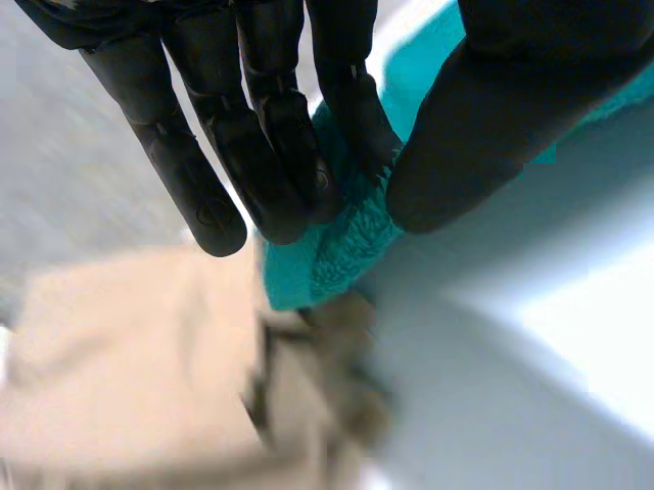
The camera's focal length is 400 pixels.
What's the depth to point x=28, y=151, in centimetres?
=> The scene depth at point x=28, y=151 is 54.8 centimetres.
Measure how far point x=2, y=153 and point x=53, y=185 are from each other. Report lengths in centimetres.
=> The 3D distance between point x=2, y=153 and point x=53, y=185 comes to 6.8 centimetres.
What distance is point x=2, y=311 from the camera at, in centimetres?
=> Relative to the camera, point x=2, y=311 sits at a depth of 58.2 centimetres.
